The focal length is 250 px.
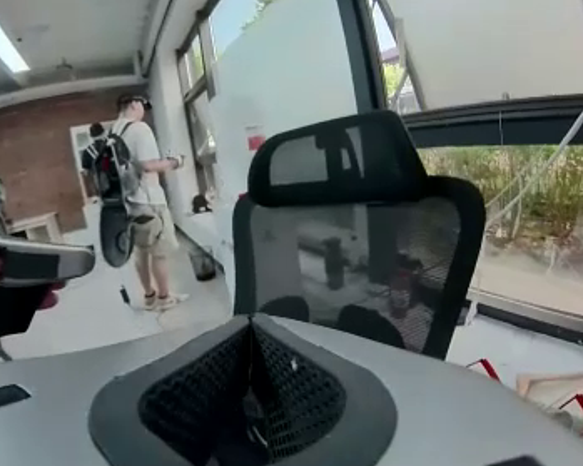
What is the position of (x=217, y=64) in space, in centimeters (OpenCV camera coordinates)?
(-62.5, -151.3, 188.2)

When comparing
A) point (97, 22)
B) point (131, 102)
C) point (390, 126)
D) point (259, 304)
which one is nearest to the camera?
point (390, 126)

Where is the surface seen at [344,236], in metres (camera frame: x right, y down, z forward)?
(0.102, 0.007, 0.487)

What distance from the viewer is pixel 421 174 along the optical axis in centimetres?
38.1

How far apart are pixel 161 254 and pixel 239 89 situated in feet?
4.57

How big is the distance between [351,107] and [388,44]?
0.33m

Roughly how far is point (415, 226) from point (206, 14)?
264.7cm

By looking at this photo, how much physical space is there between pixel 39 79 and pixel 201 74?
257.9 centimetres

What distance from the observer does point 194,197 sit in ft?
9.90

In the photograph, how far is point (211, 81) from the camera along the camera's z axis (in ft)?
6.62

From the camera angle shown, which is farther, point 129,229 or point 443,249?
point 129,229

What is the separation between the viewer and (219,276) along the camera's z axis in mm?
2213

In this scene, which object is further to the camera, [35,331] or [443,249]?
[35,331]

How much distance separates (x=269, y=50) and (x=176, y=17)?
4.631ft

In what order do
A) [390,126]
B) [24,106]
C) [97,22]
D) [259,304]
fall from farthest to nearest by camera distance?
[24,106], [97,22], [259,304], [390,126]

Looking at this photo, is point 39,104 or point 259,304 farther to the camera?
point 39,104

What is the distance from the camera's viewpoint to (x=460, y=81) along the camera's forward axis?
805 mm

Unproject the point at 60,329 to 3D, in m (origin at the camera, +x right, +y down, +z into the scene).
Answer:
(-1.726, 0.833, 1.440)

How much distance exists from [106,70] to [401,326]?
441.5 centimetres

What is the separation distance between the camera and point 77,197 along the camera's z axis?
2.86m

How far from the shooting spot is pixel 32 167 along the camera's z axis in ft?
7.83

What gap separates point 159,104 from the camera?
2.77 m

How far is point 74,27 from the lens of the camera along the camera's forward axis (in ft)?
4.97
